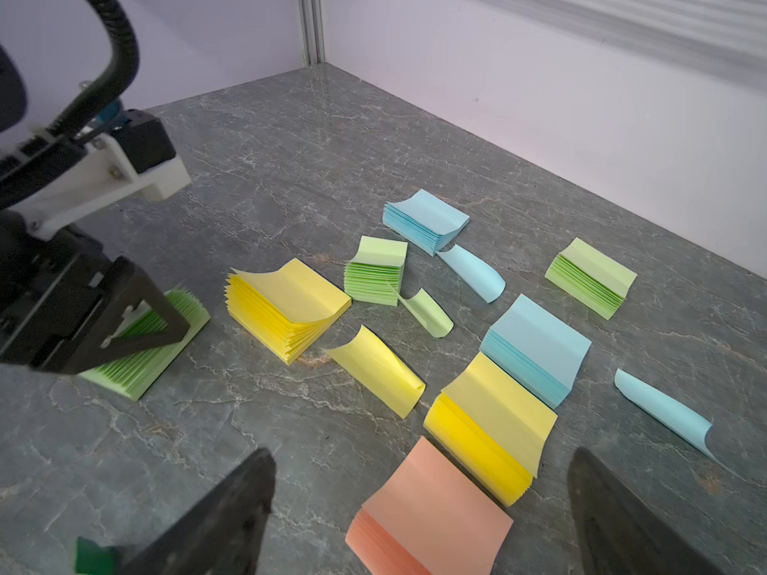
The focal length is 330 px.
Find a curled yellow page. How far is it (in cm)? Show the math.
Pixel: (364, 356)
Opposite edges: (349, 342), (417, 401)
Span in pixels = √((417 − 349)² + (401 − 342)²) = 90 px
True span ≈ 7.6 cm
Distance = focal length × true span / span in pixels = 330 × 7.6 / 90 = 27.9 cm
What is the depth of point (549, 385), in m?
0.268
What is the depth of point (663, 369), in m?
0.317
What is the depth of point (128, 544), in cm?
19.7
